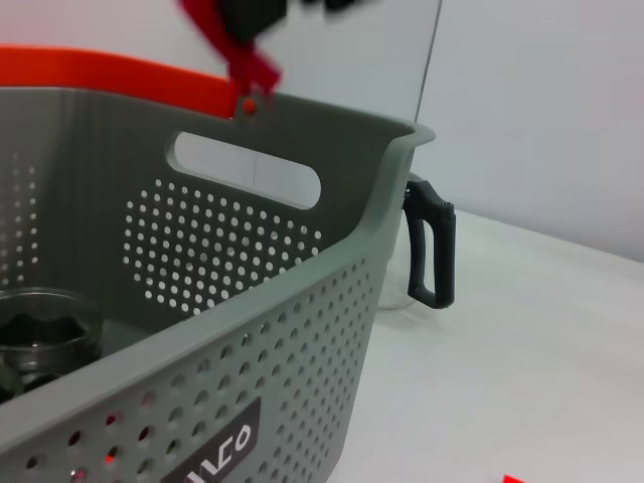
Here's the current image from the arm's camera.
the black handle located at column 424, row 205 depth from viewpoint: 50.3 cm
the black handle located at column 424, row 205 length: 10.5 cm
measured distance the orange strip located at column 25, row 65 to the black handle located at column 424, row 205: 30.3 cm
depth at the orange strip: 36.5 cm
